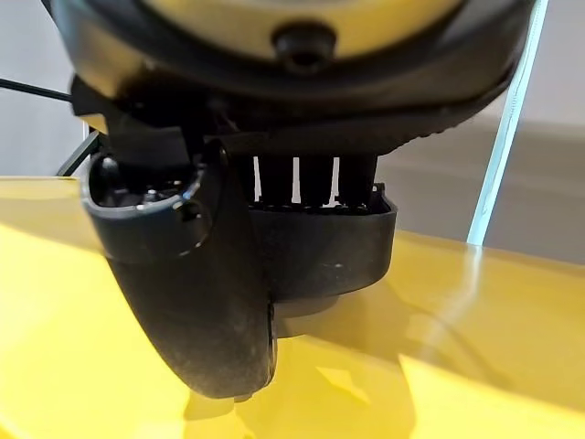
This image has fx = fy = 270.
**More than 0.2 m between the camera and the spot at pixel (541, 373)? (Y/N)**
N.

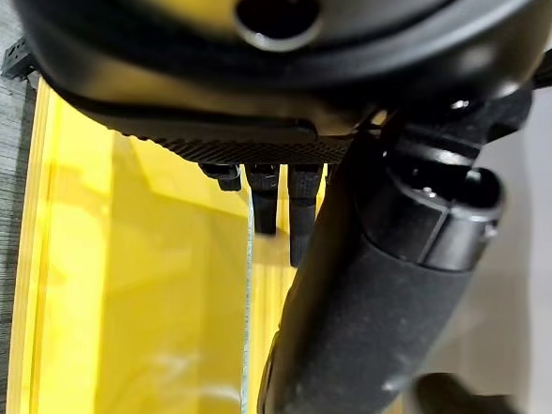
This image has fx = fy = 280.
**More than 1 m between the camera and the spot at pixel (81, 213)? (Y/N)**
N.

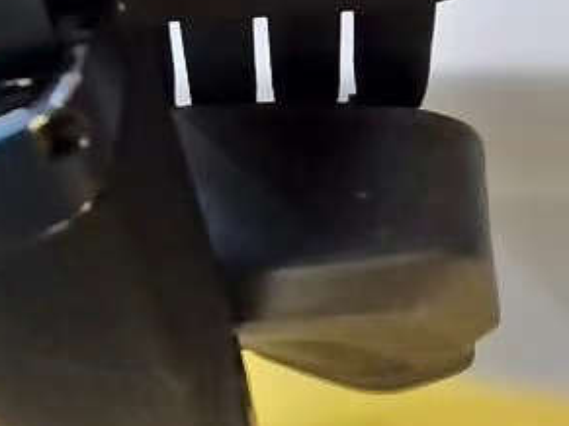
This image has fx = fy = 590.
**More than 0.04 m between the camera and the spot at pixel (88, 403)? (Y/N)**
Y.

